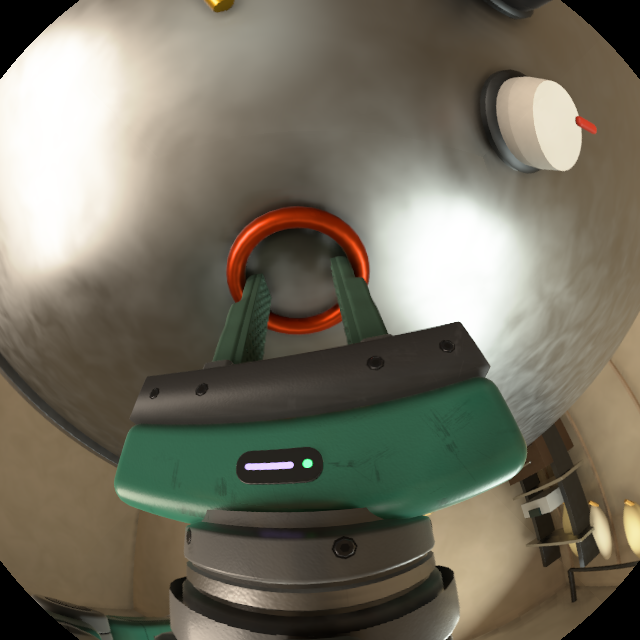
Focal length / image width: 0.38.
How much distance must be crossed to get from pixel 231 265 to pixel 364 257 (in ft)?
0.247

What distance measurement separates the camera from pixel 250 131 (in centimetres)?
9.2

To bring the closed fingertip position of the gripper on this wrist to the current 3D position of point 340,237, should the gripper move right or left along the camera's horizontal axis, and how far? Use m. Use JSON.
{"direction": "right", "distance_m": 0.024}

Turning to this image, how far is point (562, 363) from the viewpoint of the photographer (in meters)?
0.284

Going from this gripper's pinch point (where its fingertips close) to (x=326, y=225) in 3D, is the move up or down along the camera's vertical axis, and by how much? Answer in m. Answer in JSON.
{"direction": "up", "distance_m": 0.023}

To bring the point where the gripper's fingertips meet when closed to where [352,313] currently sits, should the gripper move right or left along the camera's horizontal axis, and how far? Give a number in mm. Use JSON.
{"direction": "right", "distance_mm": 26}

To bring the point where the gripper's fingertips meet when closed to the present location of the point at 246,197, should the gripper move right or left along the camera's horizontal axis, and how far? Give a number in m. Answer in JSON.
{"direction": "left", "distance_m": 0.027}

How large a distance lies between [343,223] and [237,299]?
0.077m

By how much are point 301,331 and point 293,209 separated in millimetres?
80

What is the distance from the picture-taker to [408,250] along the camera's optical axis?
5.58 inches

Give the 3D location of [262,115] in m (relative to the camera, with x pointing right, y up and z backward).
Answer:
(-0.028, 0.101, -0.087)

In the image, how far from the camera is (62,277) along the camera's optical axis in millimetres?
121

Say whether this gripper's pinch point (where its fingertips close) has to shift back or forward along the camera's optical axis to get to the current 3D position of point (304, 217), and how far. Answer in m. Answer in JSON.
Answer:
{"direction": "back", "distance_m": 0.036}

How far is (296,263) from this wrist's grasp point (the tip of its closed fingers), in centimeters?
1.1

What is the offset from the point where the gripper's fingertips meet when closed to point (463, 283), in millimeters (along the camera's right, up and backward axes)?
(123, 2, -10)

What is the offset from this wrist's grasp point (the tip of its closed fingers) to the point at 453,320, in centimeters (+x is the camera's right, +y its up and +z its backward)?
(12.7, -2.6, -3.4)

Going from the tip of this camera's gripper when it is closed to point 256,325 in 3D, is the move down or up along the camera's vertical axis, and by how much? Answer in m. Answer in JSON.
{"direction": "down", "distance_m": 0.029}

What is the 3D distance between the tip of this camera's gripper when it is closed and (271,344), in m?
0.062

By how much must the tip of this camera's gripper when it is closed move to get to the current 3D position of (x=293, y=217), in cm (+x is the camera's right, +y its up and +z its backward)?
(0.0, 2.6, 3.6)

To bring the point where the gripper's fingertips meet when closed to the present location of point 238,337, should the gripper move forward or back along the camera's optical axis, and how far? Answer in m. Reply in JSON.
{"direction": "back", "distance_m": 0.051}
